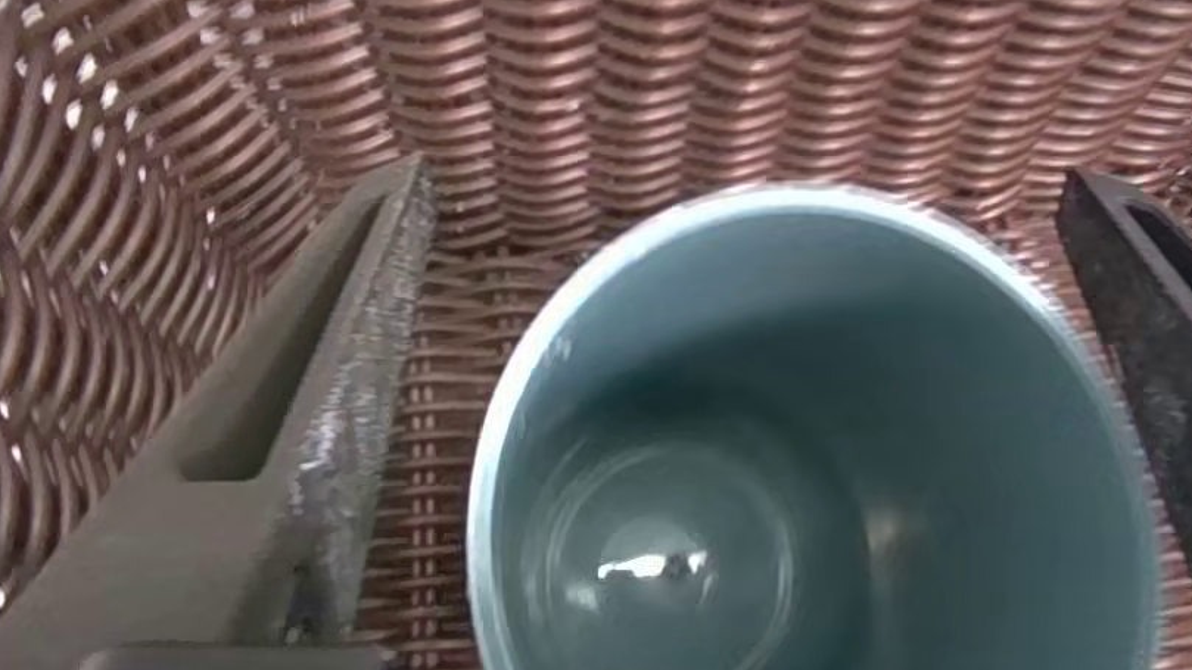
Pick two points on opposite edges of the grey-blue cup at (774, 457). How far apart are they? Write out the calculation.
True size ~ 7.1 cm
Endpoints: (478, 457), (1139, 457)
Size in pixels = 1139 - 478 = 661 px
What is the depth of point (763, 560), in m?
0.193
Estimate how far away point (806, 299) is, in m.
0.136
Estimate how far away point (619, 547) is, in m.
0.194
